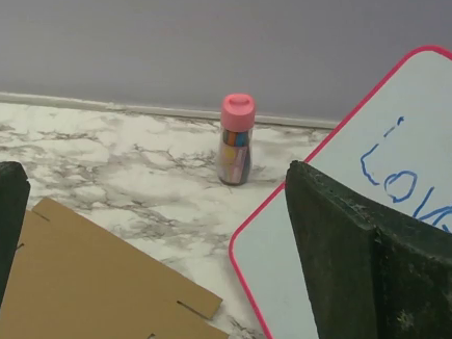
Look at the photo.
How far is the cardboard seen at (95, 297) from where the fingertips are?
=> 385 mm
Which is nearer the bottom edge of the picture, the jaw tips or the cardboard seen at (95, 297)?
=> the cardboard seen at (95, 297)
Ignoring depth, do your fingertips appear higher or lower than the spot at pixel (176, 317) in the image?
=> higher
